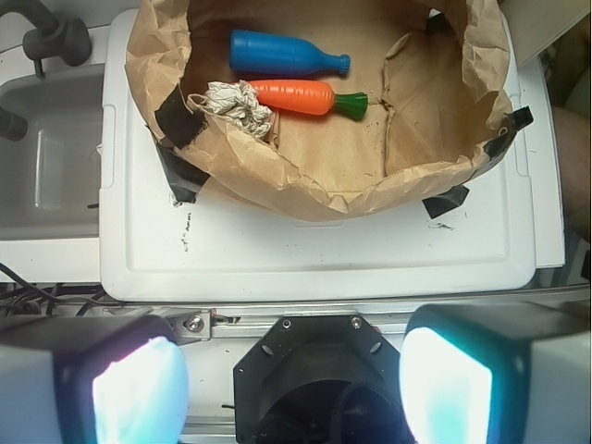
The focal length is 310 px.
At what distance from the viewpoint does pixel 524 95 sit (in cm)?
28.9

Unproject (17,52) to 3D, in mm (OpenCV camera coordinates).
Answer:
(-305, -202, 311)

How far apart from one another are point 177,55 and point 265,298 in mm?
204

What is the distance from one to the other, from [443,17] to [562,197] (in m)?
0.214

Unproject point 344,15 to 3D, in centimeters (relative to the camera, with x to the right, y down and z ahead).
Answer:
(6.1, -20.5, 28.4)

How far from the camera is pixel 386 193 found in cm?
16.0

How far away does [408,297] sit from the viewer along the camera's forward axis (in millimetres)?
278

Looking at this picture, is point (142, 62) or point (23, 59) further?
point (23, 59)

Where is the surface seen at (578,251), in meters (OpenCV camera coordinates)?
(0.305, 0.025, 0.282)

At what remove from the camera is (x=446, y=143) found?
11.05 inches

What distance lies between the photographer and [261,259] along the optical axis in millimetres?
282

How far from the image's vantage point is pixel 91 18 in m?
0.304

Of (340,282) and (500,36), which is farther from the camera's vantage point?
(340,282)

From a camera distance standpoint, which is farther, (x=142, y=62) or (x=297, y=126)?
(x=297, y=126)

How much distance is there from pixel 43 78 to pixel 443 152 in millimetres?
426

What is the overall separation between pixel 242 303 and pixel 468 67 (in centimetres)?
25.8

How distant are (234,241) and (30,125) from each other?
26.7 centimetres

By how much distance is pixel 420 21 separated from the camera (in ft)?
0.918

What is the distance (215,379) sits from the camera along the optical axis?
10.95 inches

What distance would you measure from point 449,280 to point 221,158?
235 millimetres

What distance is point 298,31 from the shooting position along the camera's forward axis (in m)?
0.290
